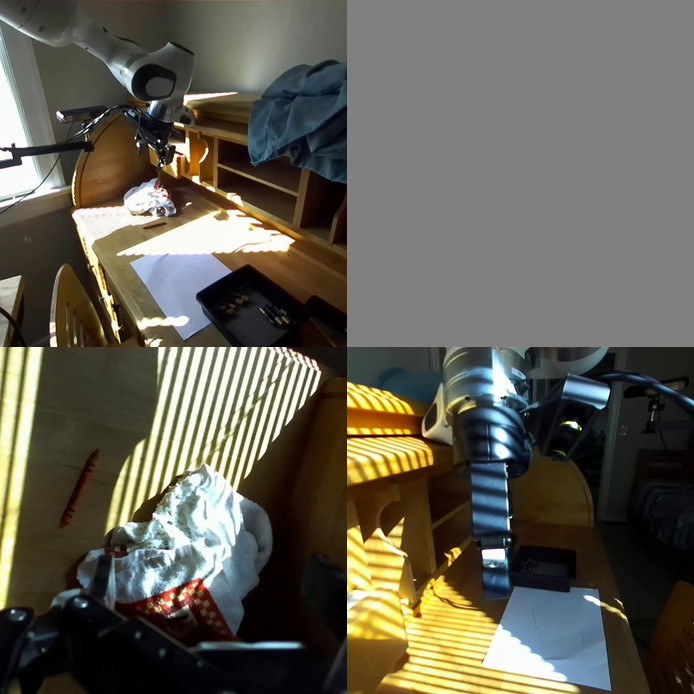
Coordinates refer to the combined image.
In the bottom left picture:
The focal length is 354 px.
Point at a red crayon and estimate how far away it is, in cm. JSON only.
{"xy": [78, 487], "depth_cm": 37.1}
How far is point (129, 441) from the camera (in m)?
0.386
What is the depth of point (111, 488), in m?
0.391
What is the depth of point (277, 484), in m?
0.497
